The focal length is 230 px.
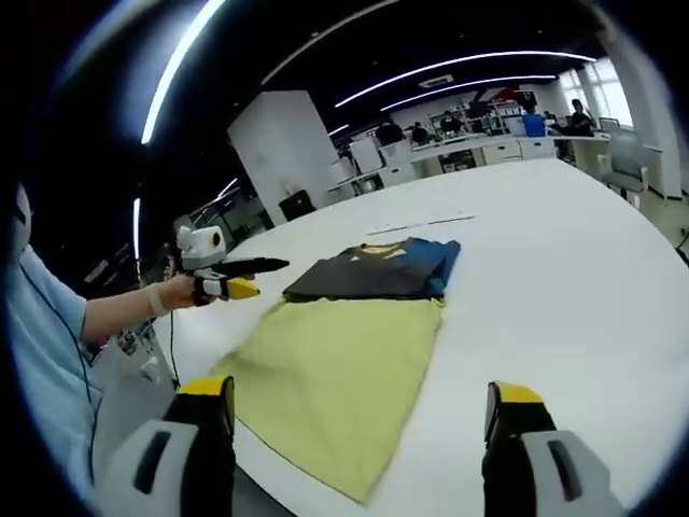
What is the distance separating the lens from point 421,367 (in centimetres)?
20.6

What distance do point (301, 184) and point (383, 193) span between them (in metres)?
1.904

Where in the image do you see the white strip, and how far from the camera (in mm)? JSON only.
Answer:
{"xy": [422, 225], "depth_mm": 518}

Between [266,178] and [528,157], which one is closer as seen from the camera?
[528,157]

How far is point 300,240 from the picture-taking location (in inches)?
34.86

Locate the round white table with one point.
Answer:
[560, 269]

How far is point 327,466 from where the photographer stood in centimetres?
14.7

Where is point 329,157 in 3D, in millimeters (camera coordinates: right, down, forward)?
(-362, -1669, 2901)

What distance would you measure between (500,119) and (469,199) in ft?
20.156

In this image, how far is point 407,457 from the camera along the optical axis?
13.6 centimetres

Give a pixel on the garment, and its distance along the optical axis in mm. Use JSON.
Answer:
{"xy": [377, 275], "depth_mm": 383}

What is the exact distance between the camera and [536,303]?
199 millimetres

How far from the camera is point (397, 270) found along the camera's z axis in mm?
363

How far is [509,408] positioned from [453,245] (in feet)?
1.076

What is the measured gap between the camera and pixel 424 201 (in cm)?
66.9

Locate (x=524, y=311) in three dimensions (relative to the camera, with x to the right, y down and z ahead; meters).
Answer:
(0.188, 0.040, 0.199)

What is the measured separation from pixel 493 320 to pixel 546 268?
0.123 metres

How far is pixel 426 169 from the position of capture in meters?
2.454

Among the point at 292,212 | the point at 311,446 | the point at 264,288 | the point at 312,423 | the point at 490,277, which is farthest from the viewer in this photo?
the point at 292,212

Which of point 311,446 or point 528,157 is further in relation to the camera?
point 528,157
